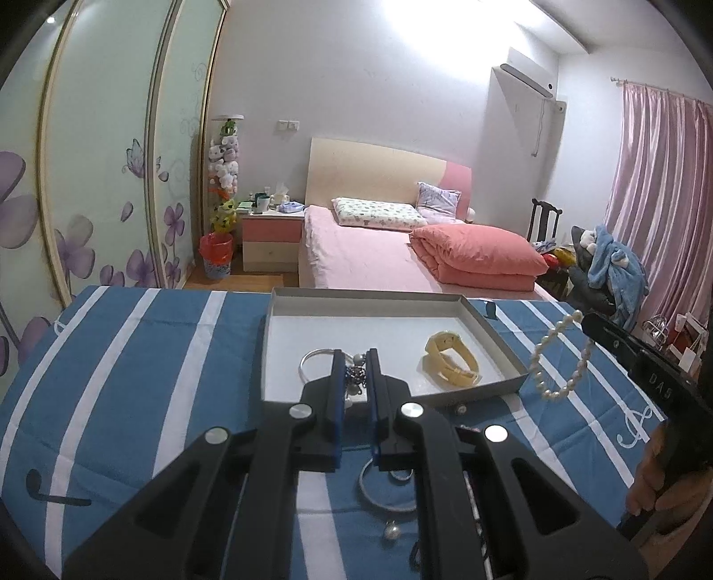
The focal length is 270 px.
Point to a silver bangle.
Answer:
(311, 359)

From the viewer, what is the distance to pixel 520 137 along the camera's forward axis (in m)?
2.19

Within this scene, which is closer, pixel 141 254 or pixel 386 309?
pixel 386 309

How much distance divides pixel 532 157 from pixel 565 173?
43.0 cm

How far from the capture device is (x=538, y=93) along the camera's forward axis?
6.359ft

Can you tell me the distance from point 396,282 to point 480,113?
2098 millimetres

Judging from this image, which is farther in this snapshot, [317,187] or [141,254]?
[317,187]

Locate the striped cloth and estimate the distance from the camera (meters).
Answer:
[133, 356], 0.257 meters

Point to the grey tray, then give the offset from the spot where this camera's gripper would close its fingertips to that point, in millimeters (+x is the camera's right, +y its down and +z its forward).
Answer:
(401, 334), offset (67, 29, 267)

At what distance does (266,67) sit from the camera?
1.51 meters

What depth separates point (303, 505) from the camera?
0.17 m

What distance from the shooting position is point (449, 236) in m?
1.29

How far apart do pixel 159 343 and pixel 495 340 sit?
1.573ft

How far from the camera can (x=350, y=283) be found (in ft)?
3.82

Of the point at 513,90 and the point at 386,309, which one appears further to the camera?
the point at 513,90

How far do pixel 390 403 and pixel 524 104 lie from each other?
3.33 m

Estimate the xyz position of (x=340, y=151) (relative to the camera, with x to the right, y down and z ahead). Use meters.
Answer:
(-0.124, -1.101, 1.963)

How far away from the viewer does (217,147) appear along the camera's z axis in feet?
5.20

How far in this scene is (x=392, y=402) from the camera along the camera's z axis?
0.272ft

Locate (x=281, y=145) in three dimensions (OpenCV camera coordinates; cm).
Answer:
(-58.5, -114.6, 188.0)
